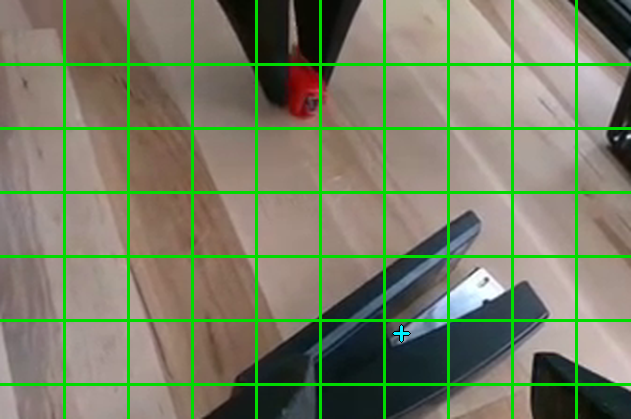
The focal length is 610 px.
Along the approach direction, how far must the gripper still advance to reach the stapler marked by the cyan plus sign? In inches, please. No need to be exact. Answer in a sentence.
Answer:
Ignoring sideways offset, the stapler marked by the cyan plus sign is ahead of the fingertips along the gripper's axis by 4 in.
